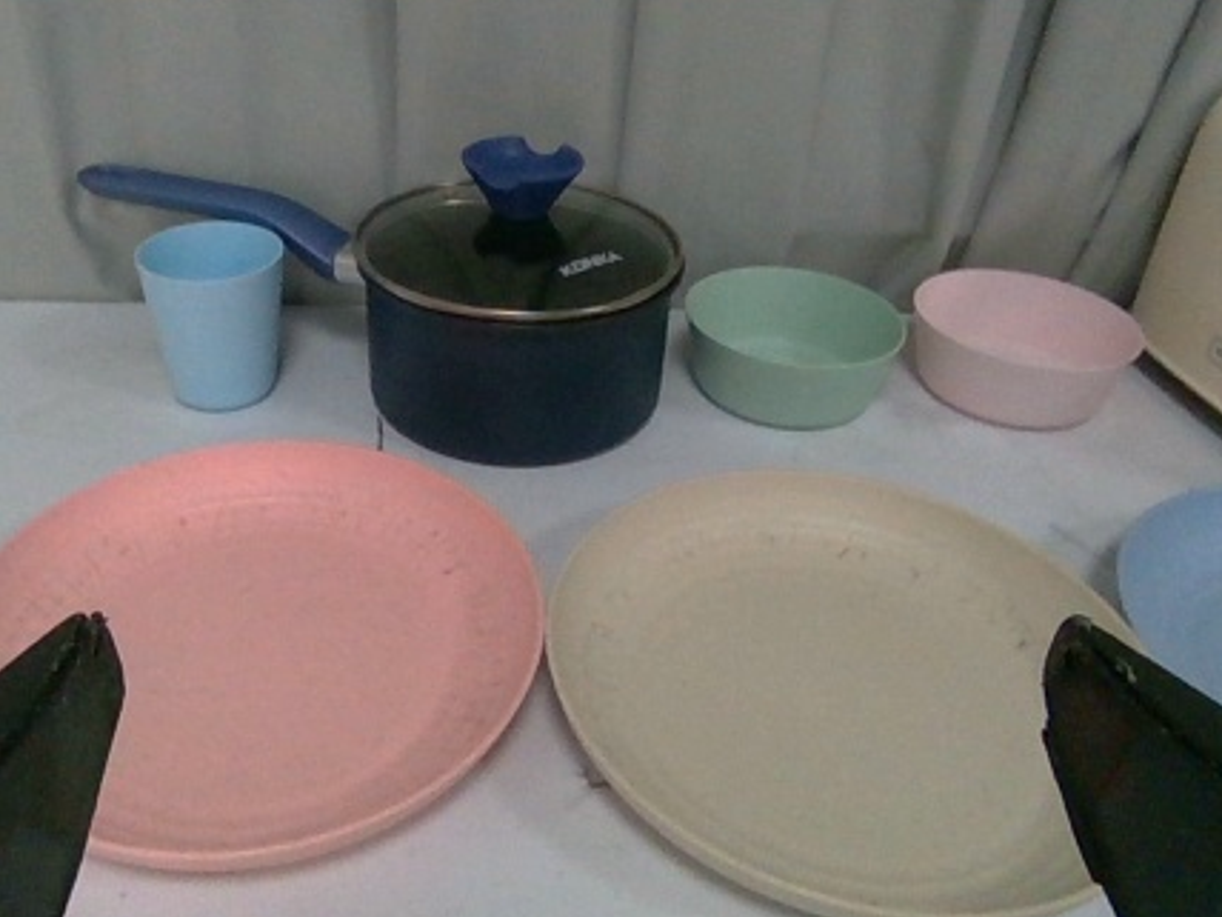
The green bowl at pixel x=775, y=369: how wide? About 11.2 cm.
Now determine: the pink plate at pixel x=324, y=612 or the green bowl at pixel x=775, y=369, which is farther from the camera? The green bowl.
